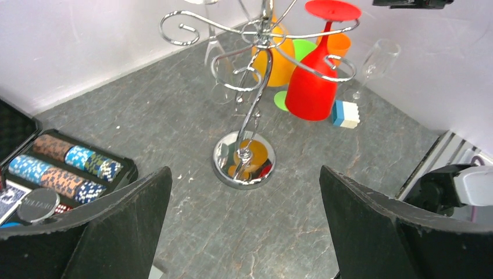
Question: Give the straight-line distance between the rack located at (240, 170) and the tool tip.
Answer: 0.397 metres.

